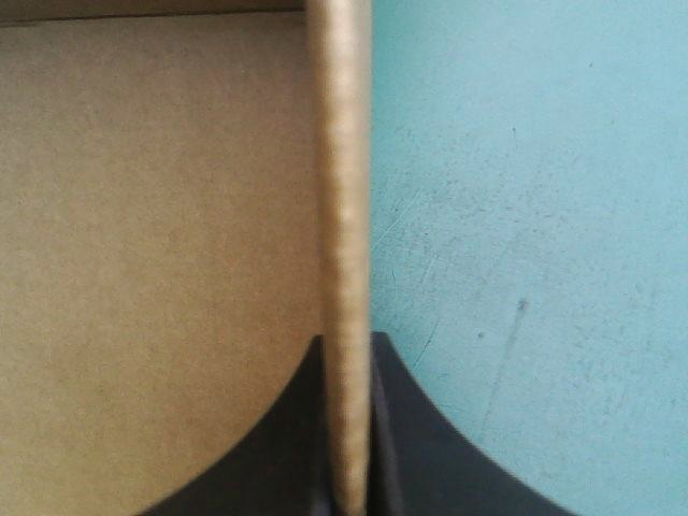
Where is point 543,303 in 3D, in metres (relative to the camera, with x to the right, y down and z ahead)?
(0.145, 0.051, 0.388)

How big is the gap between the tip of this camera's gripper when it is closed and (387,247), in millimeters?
297

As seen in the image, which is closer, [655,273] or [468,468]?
[468,468]

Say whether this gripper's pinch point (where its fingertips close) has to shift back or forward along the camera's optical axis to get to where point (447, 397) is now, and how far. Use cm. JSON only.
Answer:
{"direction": "forward", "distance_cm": 25.2}

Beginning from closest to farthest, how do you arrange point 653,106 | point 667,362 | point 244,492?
point 244,492, point 667,362, point 653,106

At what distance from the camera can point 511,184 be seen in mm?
421

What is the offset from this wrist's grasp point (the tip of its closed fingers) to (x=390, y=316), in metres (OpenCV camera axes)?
(0.034, 0.031, 0.276)

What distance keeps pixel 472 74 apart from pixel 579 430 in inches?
11.42

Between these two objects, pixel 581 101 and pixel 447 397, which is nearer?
pixel 447 397

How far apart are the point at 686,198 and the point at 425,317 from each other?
21.4cm

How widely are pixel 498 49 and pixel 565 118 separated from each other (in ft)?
0.282

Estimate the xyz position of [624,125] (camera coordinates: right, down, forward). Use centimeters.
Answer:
(22.3, -8.6, 42.5)

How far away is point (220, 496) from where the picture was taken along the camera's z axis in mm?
63

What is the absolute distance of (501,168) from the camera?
0.427m

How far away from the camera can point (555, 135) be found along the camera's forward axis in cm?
43.0

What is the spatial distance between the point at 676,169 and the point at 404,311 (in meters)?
0.233

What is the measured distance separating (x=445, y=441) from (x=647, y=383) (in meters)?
0.349

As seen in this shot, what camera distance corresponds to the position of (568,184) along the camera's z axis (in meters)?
0.415

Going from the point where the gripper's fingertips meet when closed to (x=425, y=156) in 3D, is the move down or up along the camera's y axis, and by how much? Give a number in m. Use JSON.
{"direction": "up", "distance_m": 0.096}

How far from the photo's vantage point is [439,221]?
0.419 meters

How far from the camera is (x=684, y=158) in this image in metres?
0.410

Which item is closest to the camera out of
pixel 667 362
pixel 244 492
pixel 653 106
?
pixel 244 492

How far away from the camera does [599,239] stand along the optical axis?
39.8cm

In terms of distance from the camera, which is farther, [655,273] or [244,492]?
[655,273]

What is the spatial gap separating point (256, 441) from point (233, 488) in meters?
0.012

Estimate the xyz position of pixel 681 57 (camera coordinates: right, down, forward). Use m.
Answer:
(0.277, -0.144, 0.438)

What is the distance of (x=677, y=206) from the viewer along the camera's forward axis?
15.67 inches
